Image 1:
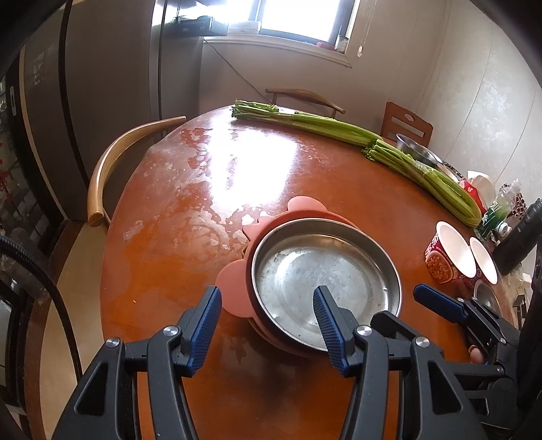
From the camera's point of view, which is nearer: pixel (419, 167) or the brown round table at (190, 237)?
Going with the brown round table at (190, 237).
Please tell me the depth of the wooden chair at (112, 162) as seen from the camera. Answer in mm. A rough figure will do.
It's 363 millimetres away.
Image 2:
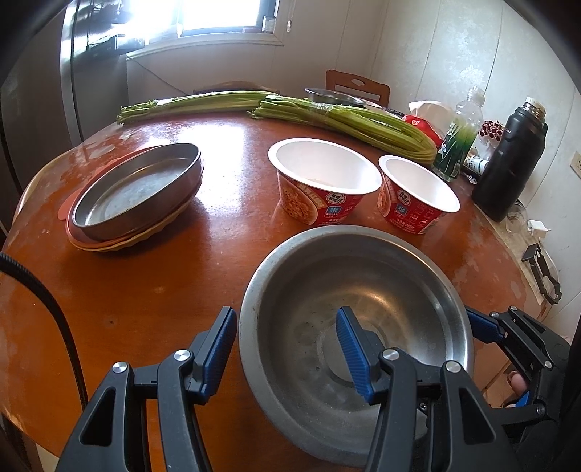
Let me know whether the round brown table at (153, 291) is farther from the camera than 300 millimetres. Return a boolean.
false
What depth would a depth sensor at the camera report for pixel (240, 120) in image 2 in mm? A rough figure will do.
395 millimetres or so.
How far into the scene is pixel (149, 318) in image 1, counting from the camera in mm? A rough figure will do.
Close to 153 millimetres.
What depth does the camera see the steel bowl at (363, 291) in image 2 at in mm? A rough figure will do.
It's roughly 154 millimetres from the lens.
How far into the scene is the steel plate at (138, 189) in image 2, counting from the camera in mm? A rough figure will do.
The steel plate at (138, 189) in image 2 sits about 179 millimetres away.
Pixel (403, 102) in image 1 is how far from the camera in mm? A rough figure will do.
The camera is 1039 millimetres from pixel (403, 102) in image 1.
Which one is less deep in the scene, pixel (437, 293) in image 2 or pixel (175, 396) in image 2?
The nearer one is pixel (175, 396) in image 2.
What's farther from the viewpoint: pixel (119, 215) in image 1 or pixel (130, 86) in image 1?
Pixel (130, 86) in image 1 lies farther out.
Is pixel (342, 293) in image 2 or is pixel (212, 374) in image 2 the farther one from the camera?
Pixel (342, 293) in image 2 is the farther one.
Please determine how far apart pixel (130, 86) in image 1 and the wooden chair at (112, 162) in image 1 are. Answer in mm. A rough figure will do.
Around 381 millimetres, point to point.
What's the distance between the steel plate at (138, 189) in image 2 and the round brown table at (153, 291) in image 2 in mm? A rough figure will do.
My estimate is 112 millimetres.
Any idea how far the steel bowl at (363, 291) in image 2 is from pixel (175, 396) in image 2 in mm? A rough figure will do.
~136 millimetres
